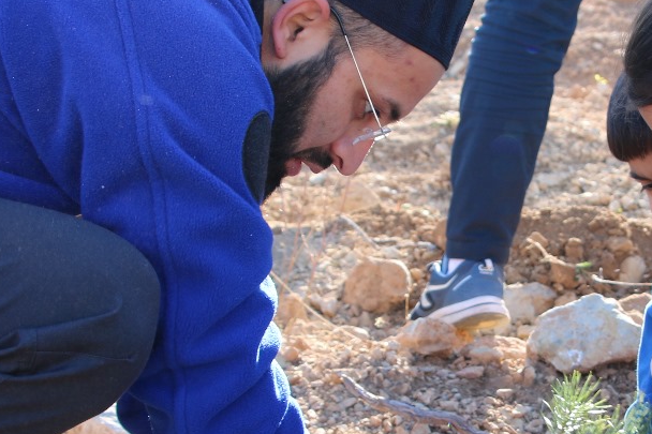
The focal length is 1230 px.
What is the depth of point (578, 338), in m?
2.77
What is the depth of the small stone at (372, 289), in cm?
316.6
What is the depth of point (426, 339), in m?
2.83
